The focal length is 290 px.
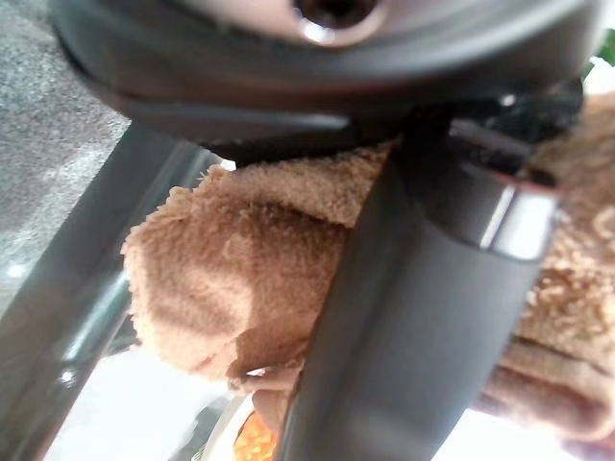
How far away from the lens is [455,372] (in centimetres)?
6.4

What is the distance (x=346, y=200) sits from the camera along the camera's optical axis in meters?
0.073

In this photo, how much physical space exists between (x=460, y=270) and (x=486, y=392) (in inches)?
2.01

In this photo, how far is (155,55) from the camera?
1.94 inches

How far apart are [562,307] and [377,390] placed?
5.2 cm

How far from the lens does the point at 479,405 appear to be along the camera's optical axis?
85 mm

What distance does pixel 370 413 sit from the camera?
6.8 centimetres

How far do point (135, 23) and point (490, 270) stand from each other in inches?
2.94

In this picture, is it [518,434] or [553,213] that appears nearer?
[553,213]

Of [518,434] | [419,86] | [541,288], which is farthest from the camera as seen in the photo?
[518,434]

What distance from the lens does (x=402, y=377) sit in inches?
2.52

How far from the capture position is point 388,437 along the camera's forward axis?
0.231 feet

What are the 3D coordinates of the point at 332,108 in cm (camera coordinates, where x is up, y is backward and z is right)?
(2.6, -5.7, 0.2)

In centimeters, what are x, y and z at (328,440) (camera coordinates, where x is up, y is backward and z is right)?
(-5.1, -7.5, 0.2)

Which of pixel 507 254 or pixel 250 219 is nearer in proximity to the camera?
pixel 507 254

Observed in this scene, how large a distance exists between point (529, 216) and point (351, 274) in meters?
0.037

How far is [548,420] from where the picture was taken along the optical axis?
0.255 ft
